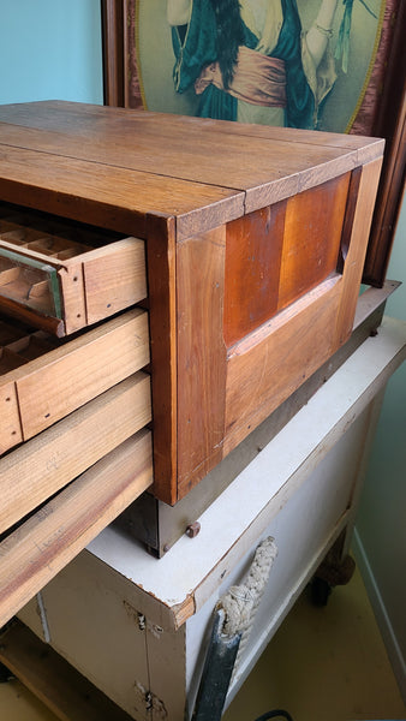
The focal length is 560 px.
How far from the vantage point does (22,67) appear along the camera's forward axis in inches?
54.4

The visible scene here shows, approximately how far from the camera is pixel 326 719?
4.35ft

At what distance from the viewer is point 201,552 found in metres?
0.74

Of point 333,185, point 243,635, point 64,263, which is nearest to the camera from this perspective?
point 64,263

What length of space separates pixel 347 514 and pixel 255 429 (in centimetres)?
72

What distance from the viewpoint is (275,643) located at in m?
1.50

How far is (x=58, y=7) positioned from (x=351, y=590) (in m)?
1.78

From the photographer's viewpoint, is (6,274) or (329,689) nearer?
(6,274)

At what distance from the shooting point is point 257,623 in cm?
112

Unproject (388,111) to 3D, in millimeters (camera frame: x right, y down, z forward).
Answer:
(336, -451, 1007)

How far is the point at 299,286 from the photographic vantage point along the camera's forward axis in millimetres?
754

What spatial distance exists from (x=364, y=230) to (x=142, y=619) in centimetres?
68

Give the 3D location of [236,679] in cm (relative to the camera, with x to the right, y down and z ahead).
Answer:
(6, 62, 107)

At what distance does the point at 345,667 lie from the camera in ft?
4.73

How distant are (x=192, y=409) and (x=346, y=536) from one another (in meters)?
1.05

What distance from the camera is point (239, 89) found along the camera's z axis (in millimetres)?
1185

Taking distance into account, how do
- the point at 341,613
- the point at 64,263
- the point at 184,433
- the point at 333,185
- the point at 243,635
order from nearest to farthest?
the point at 64,263 → the point at 184,433 → the point at 333,185 → the point at 243,635 → the point at 341,613

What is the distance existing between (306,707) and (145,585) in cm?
91

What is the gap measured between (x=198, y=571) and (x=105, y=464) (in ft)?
0.75

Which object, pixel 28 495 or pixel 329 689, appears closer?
pixel 28 495

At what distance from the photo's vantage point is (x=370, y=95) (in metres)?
1.02

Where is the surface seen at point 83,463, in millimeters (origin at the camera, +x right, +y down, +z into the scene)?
(-116, 99, 538)

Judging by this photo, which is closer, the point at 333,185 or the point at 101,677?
the point at 333,185
